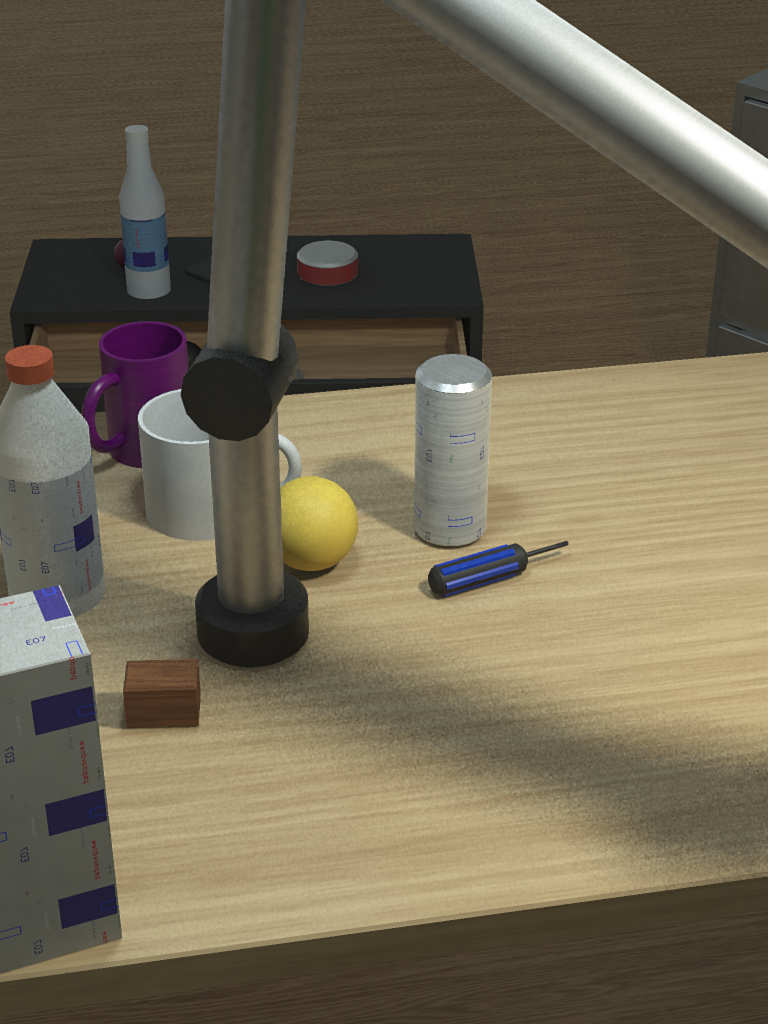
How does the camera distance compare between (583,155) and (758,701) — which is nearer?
(758,701)

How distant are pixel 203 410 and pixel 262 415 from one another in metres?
0.037

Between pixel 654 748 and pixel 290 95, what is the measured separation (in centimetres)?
45.1

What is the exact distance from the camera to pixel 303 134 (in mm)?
4277

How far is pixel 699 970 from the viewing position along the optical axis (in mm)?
2047

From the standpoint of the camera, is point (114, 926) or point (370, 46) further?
point (370, 46)

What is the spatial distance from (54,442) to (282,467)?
10.65 inches

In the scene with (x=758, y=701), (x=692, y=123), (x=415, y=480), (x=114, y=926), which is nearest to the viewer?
(x=692, y=123)

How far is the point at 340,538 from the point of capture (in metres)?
1.225

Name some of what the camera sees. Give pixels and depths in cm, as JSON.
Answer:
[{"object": "mug", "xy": [133, 382], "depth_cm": 133.4}, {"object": "ball", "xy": [316, 523], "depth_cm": 121.5}]

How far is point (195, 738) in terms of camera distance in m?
1.104

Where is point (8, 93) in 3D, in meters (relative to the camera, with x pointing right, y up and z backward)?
(-0.957, 1.066, -4.517)

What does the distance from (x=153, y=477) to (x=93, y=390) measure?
0.308 ft

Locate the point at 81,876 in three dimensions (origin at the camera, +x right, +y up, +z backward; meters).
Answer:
(-0.158, -0.191, -0.929)

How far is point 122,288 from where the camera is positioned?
244.8 centimetres

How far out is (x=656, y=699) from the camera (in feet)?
3.730

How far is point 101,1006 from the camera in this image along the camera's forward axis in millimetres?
2001

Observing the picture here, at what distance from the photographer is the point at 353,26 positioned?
4978 millimetres
